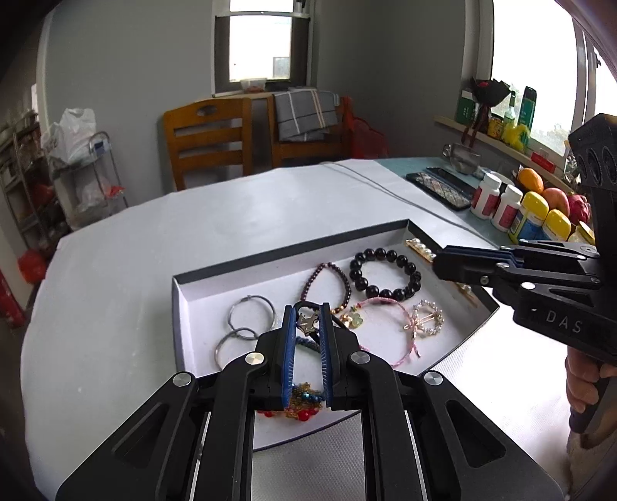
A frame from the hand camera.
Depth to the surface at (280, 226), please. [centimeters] 34.0 centimeters.
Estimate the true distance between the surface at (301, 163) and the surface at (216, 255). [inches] 36.9 inches.
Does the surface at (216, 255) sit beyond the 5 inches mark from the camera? Yes.
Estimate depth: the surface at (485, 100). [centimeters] 59.6 centimeters.
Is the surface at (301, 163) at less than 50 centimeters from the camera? No.
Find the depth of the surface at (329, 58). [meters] 0.921 meters.
